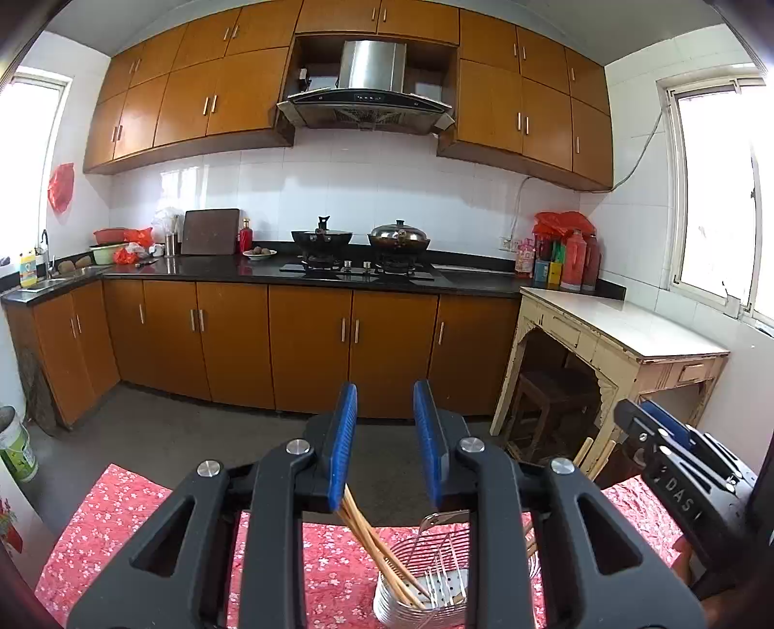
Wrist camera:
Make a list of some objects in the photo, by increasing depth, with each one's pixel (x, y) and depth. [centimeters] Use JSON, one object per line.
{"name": "dark wooden stool", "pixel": [558, 393], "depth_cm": 103.7}
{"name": "silver range hood", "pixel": [368, 95], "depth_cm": 109.6}
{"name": "pot with lid", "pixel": [321, 241], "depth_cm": 133.7}
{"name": "pot with lid", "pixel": [397, 238], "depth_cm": 137.9}
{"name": "red plastic bag", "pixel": [143, 237], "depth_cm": 146.4}
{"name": "red bottle", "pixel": [593, 255], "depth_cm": 149.2}
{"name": "red bottle", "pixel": [572, 276], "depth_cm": 150.3}
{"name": "black gas stove", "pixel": [418, 273], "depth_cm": 152.1}
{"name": "dark cutting board", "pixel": [211, 232], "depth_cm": 156.8}
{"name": "red bottle", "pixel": [245, 235], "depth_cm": 158.4}
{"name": "red plastic bag", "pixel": [565, 223], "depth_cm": 158.5}

